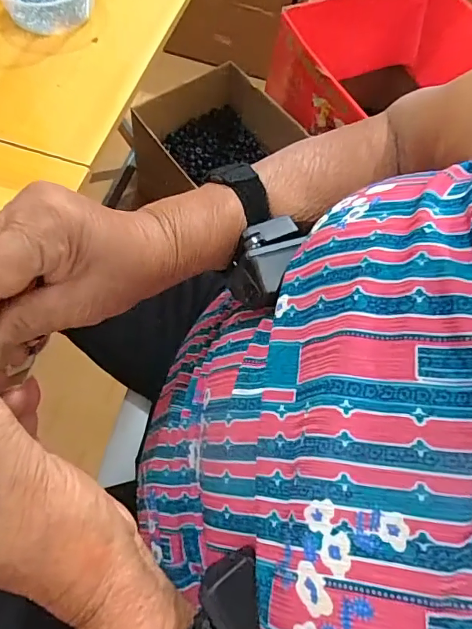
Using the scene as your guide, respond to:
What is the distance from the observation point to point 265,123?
3.331ft

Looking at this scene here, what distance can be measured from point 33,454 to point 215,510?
9.8 cm

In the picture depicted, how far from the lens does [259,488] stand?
0.222 metres

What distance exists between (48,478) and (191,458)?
0.330 feet

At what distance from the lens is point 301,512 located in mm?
189

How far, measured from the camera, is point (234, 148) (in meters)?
1.020

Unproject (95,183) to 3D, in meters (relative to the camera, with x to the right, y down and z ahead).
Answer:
(-0.351, -0.327, 1.095)

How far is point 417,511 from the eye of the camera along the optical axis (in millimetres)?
168

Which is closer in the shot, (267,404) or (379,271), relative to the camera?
(379,271)

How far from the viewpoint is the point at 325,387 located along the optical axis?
0.201 metres

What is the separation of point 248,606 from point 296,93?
0.880 meters

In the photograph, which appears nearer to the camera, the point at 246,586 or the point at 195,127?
the point at 246,586

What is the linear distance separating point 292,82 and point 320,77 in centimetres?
8.1

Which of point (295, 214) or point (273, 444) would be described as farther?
point (295, 214)

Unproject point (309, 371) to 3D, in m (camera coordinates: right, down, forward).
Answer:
(0.032, 0.025, 0.217)

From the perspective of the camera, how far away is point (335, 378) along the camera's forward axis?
0.199m

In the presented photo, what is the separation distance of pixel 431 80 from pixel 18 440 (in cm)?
125.5

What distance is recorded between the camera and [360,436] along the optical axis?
18.9 centimetres

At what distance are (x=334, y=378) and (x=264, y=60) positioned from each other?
130.4 cm

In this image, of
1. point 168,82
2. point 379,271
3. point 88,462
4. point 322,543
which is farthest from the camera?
point 168,82

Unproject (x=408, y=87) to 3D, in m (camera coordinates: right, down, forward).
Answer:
(0.424, -0.568, 1.169)

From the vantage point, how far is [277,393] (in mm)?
233

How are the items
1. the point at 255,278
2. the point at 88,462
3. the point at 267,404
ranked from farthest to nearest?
the point at 88,462 → the point at 255,278 → the point at 267,404
